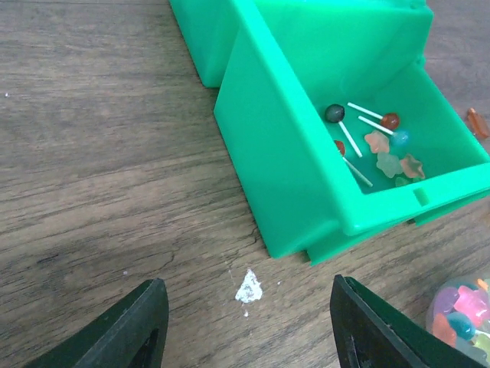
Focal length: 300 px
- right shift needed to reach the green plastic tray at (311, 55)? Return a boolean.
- true
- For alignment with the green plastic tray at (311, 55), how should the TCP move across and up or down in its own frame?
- It's 38mm to the right and 67mm up in the gripper's frame.
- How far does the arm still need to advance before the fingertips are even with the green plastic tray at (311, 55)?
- Roughly 125mm ahead of the tips.
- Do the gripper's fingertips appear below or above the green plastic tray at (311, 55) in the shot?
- In the shot, the gripper's fingertips are below the green plastic tray at (311, 55).
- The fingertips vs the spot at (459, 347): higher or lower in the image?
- The fingertips are higher in the image.
